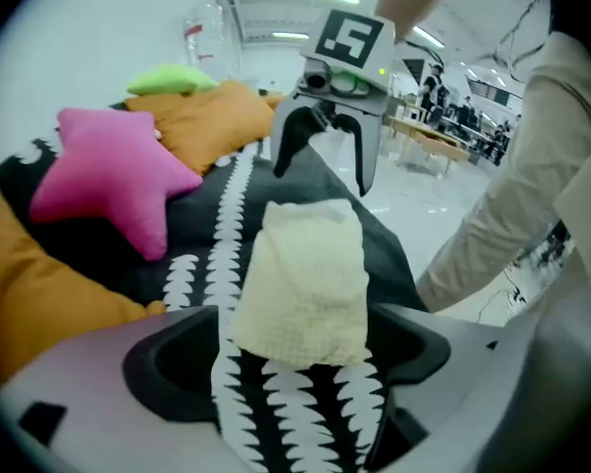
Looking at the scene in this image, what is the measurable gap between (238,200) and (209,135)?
254 millimetres

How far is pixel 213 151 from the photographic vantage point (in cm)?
37.5

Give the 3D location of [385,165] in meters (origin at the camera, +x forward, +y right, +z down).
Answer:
(1.537, 1.034, -0.815)

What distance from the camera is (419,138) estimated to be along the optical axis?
47.63 inches

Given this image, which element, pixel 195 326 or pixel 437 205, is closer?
pixel 195 326

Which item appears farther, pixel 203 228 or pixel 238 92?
pixel 238 92

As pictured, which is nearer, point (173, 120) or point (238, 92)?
point (173, 120)

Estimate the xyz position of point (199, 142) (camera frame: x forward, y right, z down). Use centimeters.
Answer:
(34.1, -26.0, -25.1)

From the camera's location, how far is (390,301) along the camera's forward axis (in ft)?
0.589

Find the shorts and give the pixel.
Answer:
(303,280)

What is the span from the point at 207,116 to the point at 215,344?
54.2cm

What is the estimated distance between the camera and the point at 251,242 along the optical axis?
0.248m

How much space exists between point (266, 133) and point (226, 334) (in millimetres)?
673

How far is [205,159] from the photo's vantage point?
14.15 inches

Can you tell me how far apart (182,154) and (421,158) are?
2813 millimetres

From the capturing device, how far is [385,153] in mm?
1826

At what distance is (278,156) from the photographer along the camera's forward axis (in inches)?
7.13

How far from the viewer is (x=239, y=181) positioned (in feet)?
1.092
